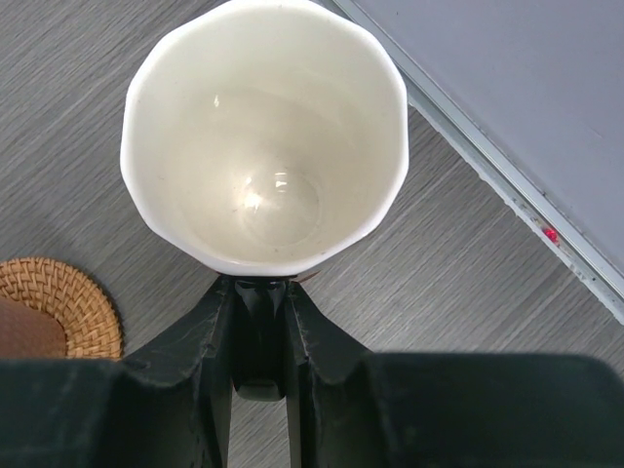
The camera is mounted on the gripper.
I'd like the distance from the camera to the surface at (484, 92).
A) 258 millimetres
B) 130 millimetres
A
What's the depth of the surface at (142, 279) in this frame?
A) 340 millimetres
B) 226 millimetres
B
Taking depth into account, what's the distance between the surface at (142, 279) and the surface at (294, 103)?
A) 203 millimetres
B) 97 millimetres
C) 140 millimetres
C
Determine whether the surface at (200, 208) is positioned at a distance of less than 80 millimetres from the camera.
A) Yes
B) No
B
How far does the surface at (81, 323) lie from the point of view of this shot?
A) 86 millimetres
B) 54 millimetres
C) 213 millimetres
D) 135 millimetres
C
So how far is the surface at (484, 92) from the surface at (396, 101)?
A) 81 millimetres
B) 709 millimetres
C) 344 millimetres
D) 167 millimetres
D
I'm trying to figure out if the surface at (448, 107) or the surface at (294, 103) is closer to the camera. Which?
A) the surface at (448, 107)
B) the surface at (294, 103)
B
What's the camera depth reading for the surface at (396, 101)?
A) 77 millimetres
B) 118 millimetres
B
